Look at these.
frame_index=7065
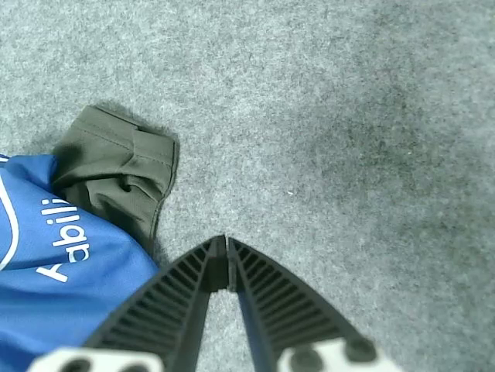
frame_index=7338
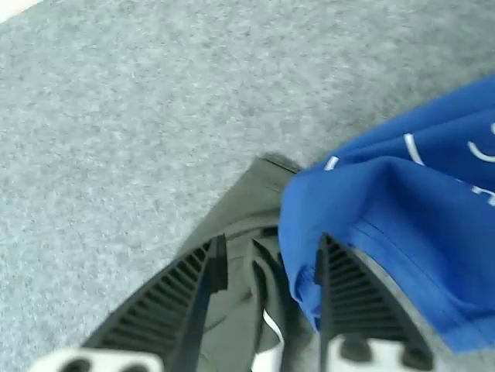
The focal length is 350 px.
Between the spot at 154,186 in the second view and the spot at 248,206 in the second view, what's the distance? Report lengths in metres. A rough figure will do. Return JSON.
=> {"result_m": 0.09}
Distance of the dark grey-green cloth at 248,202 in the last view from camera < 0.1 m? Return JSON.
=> {"result": false}
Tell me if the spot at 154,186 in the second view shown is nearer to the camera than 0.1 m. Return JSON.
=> {"result": false}
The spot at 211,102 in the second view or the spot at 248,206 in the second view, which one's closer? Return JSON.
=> {"result": "spot at 248,206 in the second view"}
